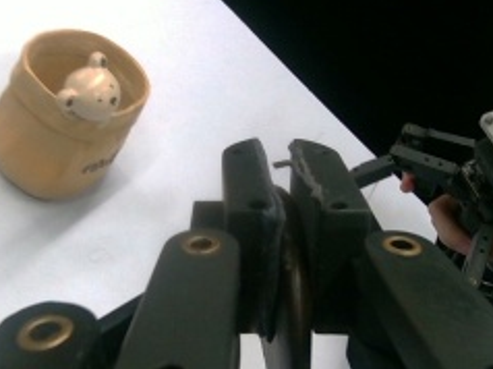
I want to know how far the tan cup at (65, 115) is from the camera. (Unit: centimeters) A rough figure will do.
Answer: Looks like 24 cm.
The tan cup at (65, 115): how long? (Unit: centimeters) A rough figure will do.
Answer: Around 11 cm long.
